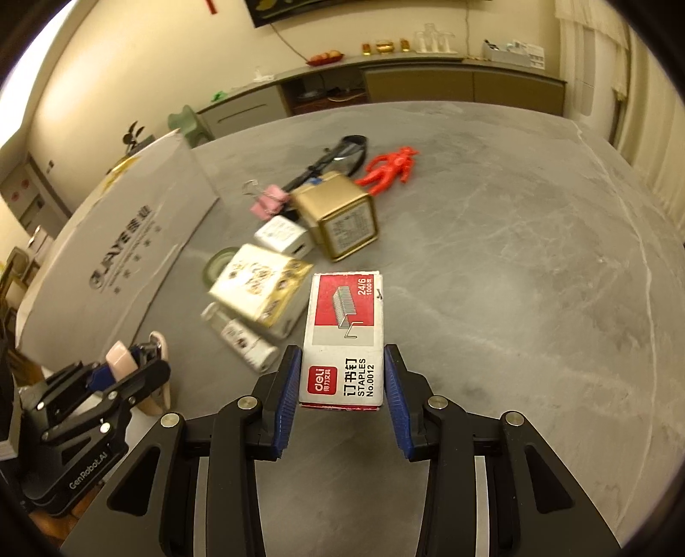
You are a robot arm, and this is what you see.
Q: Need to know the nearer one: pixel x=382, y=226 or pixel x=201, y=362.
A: pixel x=201, y=362
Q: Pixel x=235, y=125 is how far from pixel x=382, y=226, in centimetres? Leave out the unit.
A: 172.2
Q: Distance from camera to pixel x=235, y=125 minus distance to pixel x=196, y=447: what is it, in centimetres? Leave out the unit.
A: 136.5
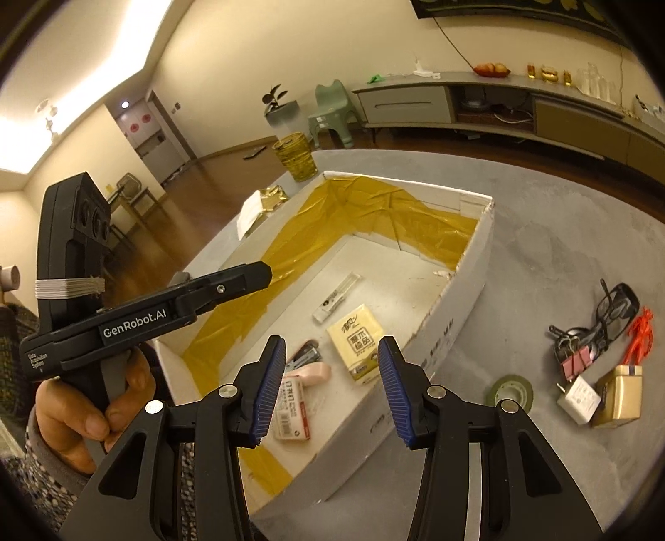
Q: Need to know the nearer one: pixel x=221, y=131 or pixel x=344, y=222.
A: pixel x=344, y=222
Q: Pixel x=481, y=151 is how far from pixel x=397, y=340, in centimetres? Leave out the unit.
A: 146.6
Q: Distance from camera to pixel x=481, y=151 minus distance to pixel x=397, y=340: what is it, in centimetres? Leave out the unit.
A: 91.8
